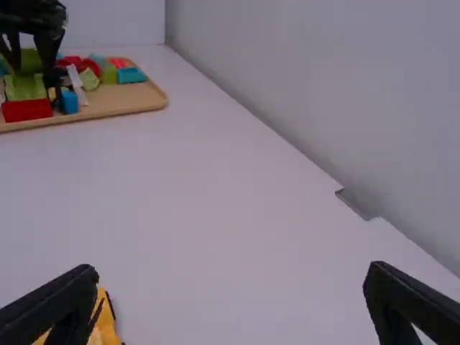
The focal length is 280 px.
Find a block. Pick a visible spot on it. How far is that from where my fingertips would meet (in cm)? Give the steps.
Where the fingertips would meet: at (232, 279), depth ≈ 9.5 cm
Block: at (131, 75), depth ≈ 60.7 cm
Forward = object depth - fingertip depth = 60.7 - 9.5 = 51.2 cm
Right of the fingertips ≈ -21.5 cm
Down from the fingertips ≈ -25.3 cm
Distance = √(forward² + right² + down²) = √(51.2² + (-21.5)² + (-25.3)²) = 61.0 cm
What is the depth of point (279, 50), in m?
0.528
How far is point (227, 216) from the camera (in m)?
0.366
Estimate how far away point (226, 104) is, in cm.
61.6
